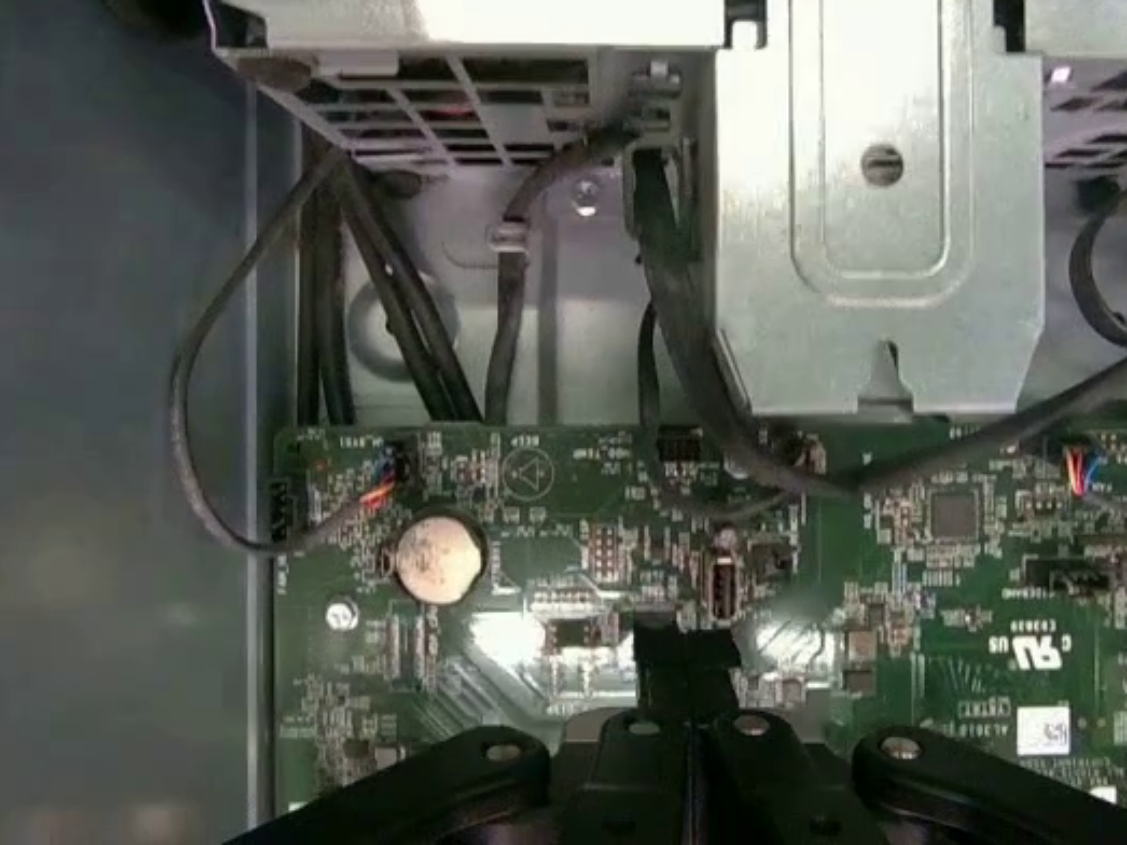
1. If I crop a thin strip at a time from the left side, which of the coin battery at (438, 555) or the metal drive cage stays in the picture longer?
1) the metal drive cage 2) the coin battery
1
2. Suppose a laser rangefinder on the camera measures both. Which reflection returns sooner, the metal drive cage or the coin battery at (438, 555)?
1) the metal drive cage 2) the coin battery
1
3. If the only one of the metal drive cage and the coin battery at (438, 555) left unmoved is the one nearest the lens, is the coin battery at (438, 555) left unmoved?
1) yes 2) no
2
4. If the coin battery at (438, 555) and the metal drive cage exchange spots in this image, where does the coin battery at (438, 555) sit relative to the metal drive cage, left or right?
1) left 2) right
2
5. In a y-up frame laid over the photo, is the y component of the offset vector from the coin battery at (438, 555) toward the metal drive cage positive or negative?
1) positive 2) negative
1
